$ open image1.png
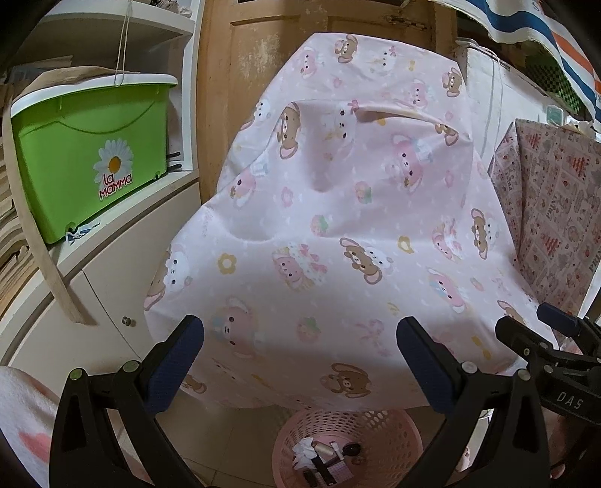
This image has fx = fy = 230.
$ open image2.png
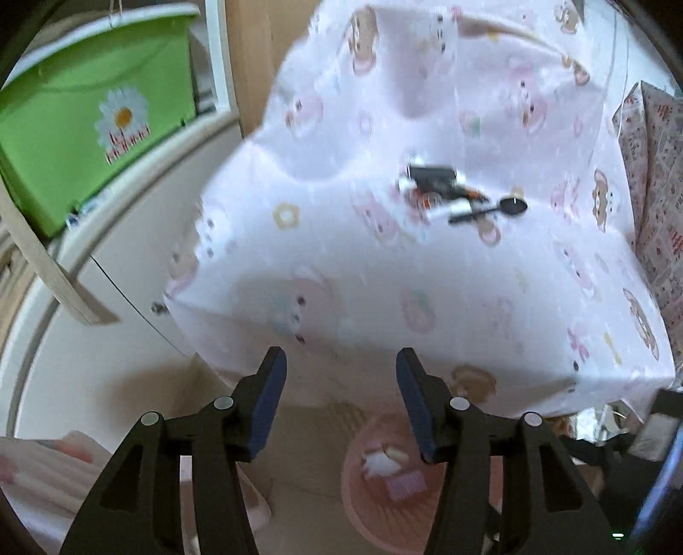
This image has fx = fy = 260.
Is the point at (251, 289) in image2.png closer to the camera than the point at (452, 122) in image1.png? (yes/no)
Yes.

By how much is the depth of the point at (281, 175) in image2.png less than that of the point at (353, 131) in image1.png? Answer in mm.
59

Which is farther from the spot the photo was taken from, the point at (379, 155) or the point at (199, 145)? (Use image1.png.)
point at (199, 145)

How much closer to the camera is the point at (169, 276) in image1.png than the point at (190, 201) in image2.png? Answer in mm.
173

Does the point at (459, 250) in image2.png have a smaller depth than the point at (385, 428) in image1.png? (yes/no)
Yes.

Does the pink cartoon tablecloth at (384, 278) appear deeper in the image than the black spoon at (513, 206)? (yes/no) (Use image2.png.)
No.

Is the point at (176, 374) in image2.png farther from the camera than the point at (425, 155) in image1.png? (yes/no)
Yes.

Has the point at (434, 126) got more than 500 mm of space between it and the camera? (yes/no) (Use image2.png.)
No.

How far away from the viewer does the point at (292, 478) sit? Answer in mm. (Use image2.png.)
409

